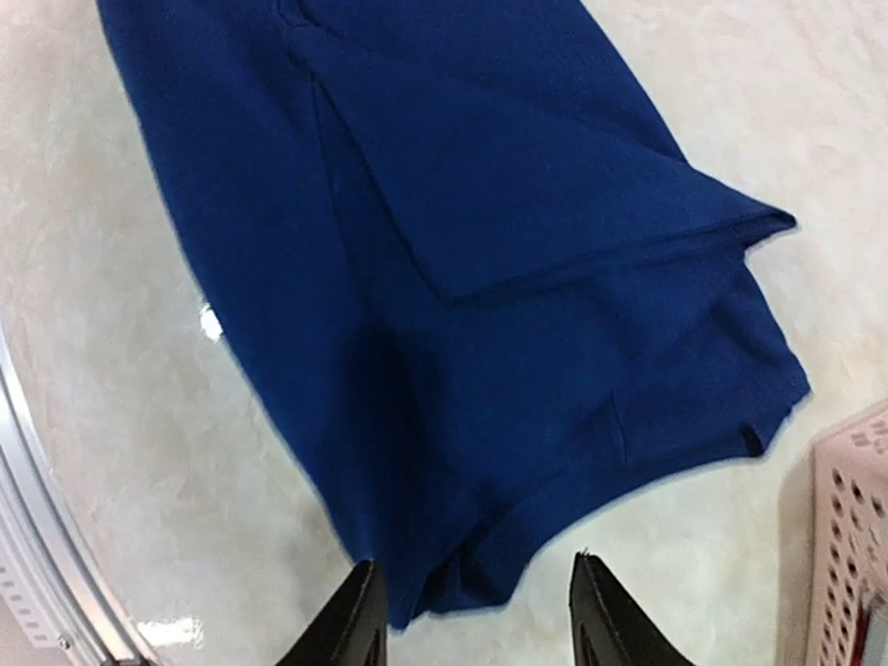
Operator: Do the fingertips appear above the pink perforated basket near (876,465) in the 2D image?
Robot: No.
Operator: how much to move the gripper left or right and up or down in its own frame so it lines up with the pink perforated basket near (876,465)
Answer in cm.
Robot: Go 17.1 cm to the right and 3.4 cm down.
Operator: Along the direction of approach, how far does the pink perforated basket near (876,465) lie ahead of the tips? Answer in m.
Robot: Roughly 0.056 m.
